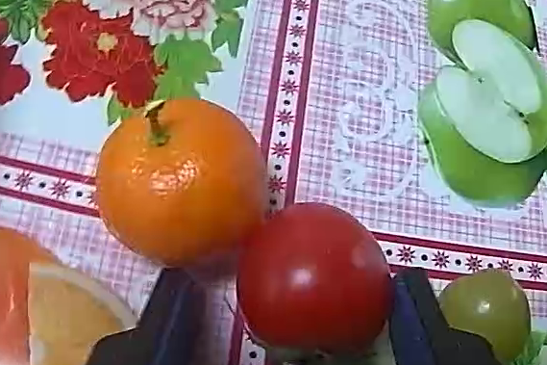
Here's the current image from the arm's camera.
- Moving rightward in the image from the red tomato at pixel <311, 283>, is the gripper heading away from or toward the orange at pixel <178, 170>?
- away from
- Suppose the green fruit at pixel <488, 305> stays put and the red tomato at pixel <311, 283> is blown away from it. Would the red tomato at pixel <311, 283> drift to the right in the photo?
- no
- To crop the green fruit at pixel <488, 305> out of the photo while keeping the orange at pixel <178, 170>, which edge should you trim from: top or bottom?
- bottom
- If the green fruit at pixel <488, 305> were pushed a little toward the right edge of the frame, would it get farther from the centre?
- yes
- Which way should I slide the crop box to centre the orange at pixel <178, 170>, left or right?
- left
